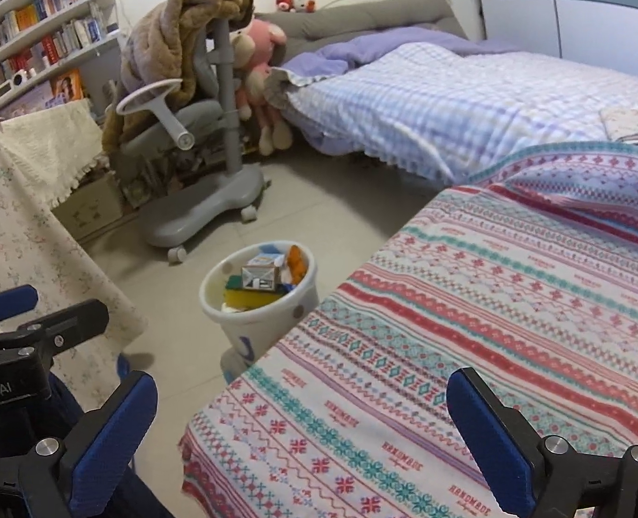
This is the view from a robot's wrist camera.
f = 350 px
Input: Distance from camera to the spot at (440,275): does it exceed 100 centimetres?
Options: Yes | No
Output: No
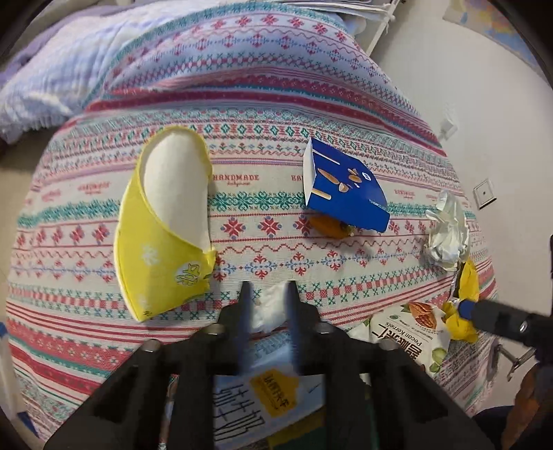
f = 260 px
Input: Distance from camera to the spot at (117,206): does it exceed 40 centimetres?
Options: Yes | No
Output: No
